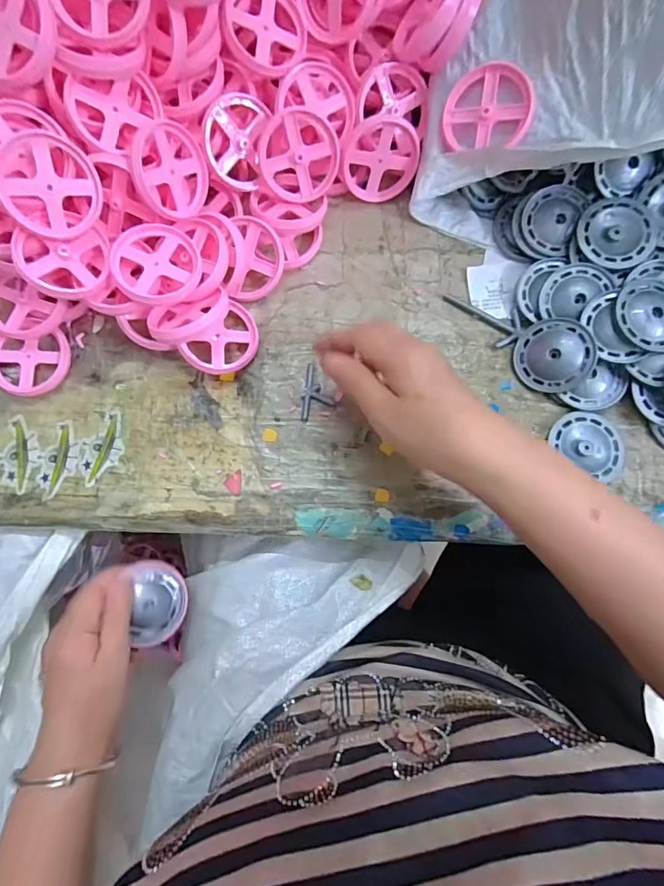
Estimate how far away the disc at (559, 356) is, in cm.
36.3
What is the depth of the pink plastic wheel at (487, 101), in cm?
34.8
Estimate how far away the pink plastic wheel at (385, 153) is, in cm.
37.5
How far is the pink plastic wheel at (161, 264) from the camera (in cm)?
34.5
